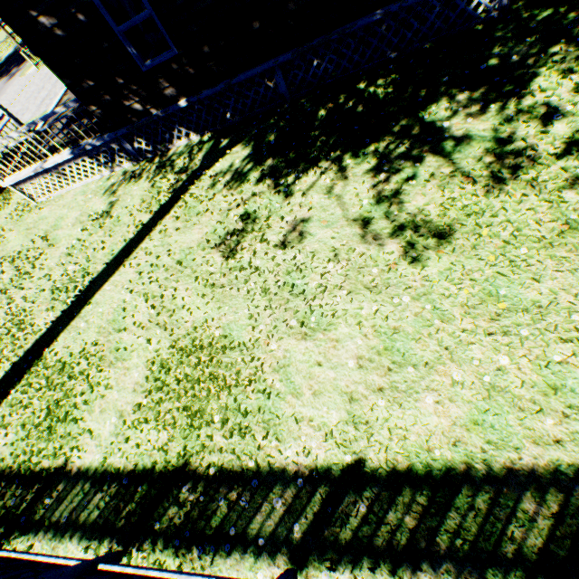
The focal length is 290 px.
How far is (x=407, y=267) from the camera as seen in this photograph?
14.5ft

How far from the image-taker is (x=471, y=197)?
4500 millimetres

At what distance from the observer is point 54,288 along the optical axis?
757cm

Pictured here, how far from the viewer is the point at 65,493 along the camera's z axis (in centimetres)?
472

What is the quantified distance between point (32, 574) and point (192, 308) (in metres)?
3.90

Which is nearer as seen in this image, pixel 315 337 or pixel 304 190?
pixel 315 337

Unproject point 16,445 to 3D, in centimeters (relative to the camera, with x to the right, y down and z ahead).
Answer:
(-521, 298, 553)

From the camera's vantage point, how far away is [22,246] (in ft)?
31.1

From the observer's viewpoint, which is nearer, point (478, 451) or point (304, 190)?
point (478, 451)

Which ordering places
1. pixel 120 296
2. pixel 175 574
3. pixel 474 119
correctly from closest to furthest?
pixel 175 574 < pixel 474 119 < pixel 120 296

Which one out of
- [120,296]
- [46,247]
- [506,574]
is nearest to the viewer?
[506,574]

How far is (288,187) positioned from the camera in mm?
6215

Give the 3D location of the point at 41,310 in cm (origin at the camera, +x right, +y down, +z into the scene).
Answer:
(-636, 54, 742)

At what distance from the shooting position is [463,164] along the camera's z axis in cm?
491

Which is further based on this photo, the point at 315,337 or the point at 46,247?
the point at 46,247

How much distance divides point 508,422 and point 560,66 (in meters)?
6.22

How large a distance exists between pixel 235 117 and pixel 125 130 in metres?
3.17

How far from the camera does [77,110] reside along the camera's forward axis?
7.91 m

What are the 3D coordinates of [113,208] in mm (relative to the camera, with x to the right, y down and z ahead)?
(-5176, -2382, 8516)

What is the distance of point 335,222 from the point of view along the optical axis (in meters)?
5.32

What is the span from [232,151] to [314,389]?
21.2 feet

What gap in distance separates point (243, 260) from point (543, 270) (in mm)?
4618

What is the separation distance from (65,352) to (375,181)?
7405 mm
